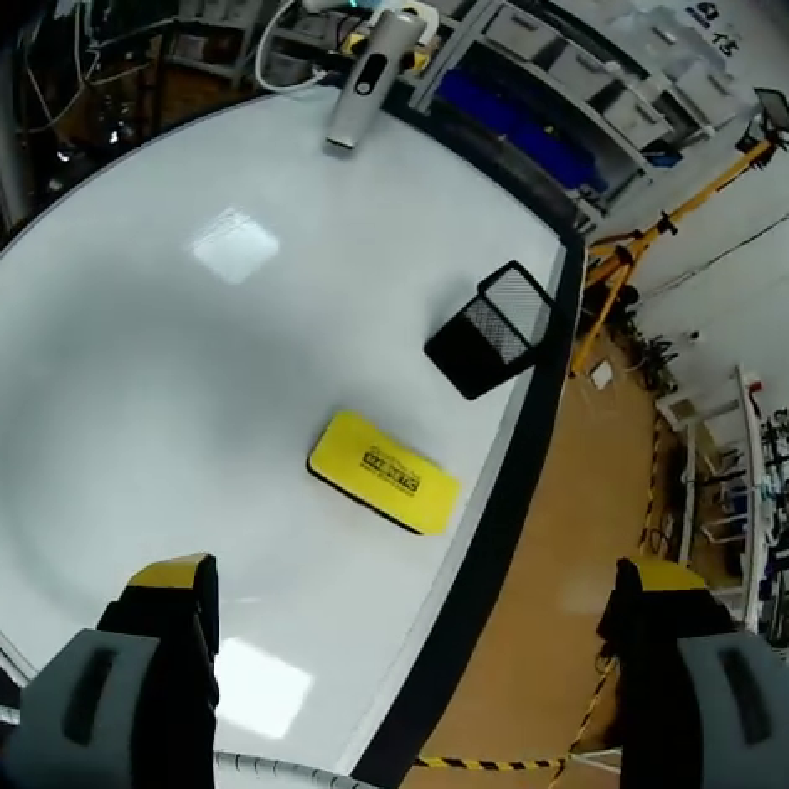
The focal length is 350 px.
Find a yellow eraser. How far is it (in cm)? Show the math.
Position in the image: (359, 459)
Endpoints: (321, 435), (451, 513)
Size in the image = sqrt((451 - 321)^2 + (513 - 435)^2) = 152 px
Real size ≈ 11.1 cm
Depth = focal length * real size / size in the image = 350 * 11.1 / 152 = 25.6 cm
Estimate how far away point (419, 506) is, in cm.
25.1
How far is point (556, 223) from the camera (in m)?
0.583
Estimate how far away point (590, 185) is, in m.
1.431
